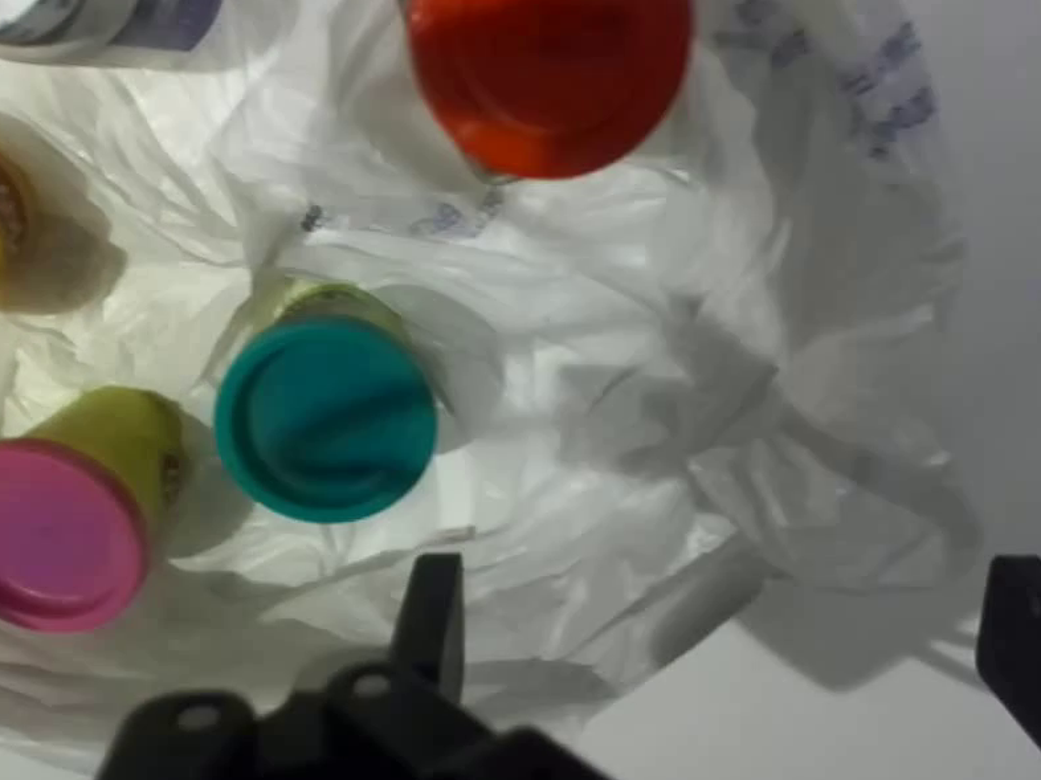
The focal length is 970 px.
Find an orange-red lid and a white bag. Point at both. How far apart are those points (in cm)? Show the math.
Orange-red lid: pixel (547, 49), depth ≈ 14.9 cm
White bag: pixel (672, 307), depth ≈ 27.0 cm
Offset across the image ≈ 4.1 cm
Depth offset = 27.0 - 14.9 = 12.1 cm
Total distance = √(offset across the image² + depth offset²) = √(4.1² + 12.1²) = 12.8 cm
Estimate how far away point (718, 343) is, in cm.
26.4
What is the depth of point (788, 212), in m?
0.245
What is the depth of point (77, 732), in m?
0.232
